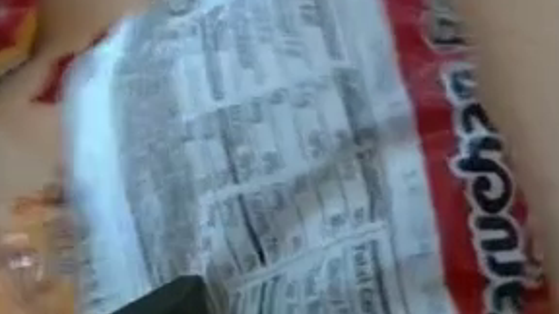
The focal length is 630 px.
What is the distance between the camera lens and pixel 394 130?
99 millimetres

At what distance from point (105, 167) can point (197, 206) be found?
2.7cm

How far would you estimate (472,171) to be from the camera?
9.3cm

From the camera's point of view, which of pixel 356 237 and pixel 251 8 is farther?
pixel 251 8

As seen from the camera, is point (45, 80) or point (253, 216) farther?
point (45, 80)

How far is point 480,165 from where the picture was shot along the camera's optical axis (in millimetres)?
94

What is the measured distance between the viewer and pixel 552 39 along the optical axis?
0.405 ft

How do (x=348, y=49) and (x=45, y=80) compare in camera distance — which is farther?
(x=45, y=80)

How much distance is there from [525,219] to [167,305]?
0.182 ft

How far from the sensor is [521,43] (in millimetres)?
127

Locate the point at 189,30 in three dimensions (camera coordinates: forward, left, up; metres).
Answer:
(0.128, 0.017, 0.025)

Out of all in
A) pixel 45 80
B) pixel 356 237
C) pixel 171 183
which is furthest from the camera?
pixel 45 80

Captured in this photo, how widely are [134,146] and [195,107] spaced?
0.016 metres

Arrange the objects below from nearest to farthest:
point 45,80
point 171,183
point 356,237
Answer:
point 356,237 → point 171,183 → point 45,80

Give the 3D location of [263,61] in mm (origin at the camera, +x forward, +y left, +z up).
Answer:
(115, 3, 17)

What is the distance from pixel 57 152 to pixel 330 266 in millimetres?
129

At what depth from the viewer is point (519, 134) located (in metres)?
0.122

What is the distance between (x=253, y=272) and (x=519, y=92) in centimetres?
6.5

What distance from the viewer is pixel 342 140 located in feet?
0.337

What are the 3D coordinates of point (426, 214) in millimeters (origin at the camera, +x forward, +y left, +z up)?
(93, -22, -9)

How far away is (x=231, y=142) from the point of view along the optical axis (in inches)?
4.48

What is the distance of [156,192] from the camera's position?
121mm

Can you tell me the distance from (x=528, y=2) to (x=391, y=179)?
0.059 meters
